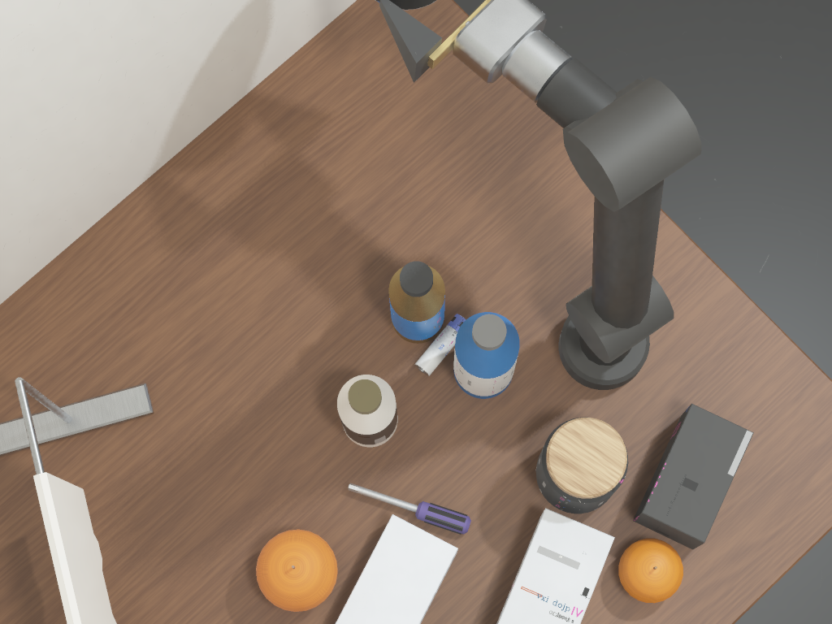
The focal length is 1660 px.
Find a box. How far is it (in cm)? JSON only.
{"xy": [693, 477], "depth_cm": 153.2}
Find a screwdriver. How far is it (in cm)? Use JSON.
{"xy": [423, 511], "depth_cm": 158.0}
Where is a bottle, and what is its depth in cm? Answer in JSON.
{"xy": [485, 354], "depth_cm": 148.1}
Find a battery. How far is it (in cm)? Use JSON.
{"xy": [439, 346], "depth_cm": 161.6}
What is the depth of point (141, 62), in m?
1.454
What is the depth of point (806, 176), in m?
2.328
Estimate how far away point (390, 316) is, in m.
1.643
